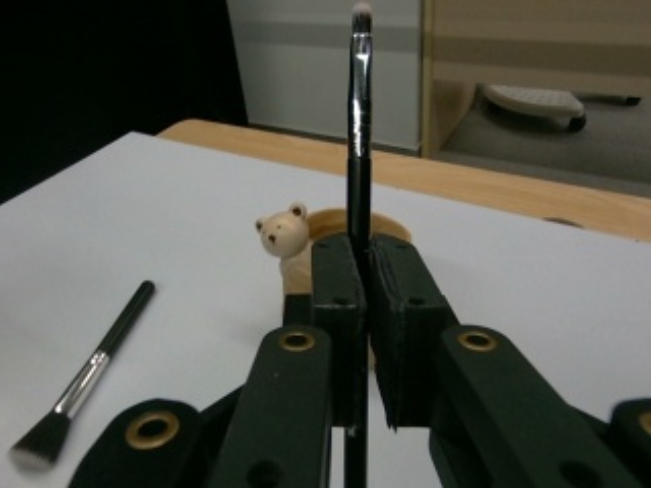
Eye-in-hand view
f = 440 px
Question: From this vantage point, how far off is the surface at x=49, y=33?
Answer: Approximately 1053 mm

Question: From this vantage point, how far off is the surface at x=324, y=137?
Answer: Approximately 1753 mm

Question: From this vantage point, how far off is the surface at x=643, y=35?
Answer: Approximately 1109 mm

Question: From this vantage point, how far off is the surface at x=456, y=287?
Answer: Approximately 325 mm

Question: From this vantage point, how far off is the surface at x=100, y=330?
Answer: Approximately 329 mm

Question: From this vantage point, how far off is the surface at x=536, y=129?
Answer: Approximately 1769 mm

